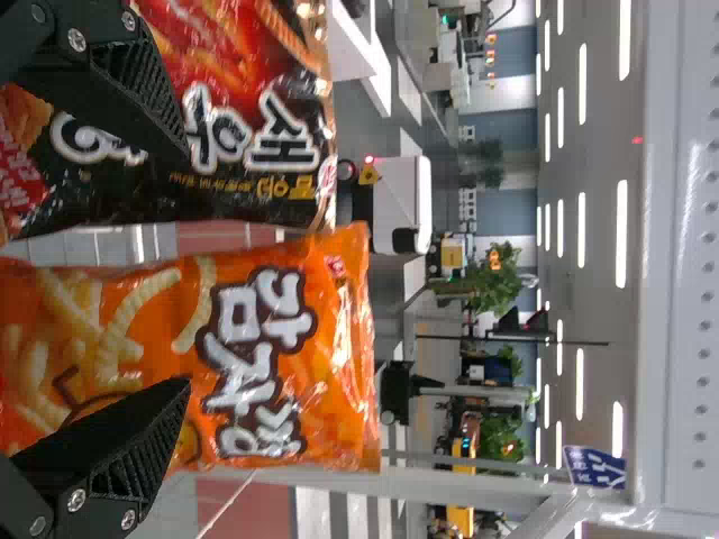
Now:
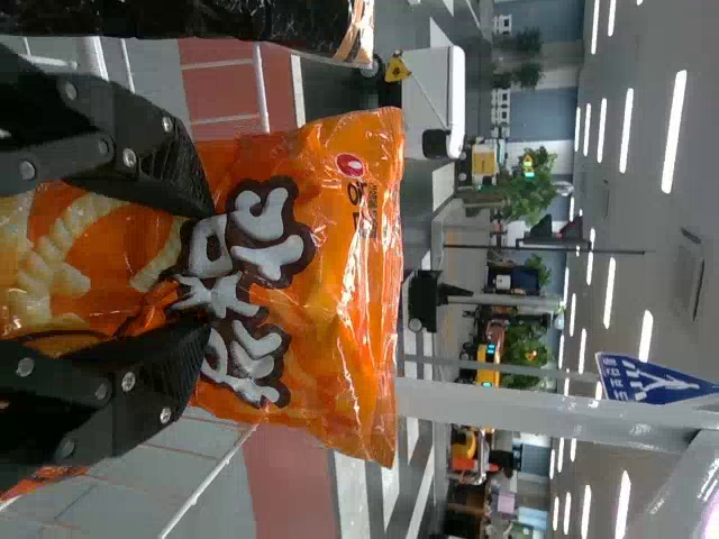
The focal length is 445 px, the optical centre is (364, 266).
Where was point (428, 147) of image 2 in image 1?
[397, 244]
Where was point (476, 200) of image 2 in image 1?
[446, 291]
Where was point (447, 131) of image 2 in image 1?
[415, 230]
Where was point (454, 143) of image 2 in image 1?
[422, 240]
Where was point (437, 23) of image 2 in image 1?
[407, 131]
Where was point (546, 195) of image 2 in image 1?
[513, 288]
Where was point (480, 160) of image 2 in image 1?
[449, 253]
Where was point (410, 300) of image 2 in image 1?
[382, 391]
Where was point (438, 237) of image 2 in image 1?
[410, 328]
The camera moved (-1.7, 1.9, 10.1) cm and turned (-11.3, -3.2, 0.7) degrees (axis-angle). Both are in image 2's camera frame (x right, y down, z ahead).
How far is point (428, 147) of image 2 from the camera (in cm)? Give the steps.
Match in image 1: (397, 244)
Lens distortion: small
With the camera's turn undone = (397, 244) rotated by (11.3, 3.2, -0.7) degrees = (423, 153)
Shift in y = 153 − 147 = 6 px, too small to triangulate
Depth ≈ 307.2 cm
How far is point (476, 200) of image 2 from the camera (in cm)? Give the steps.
Match in image 1: (446, 291)
Lens distortion: small
With the camera's turn undone = (446, 291) rotated by (11.3, 3.2, -0.7) degrees = (473, 201)
Shift in x = 473 − 476 = -3 px, too small to triangulate
Depth ≈ 713.9 cm
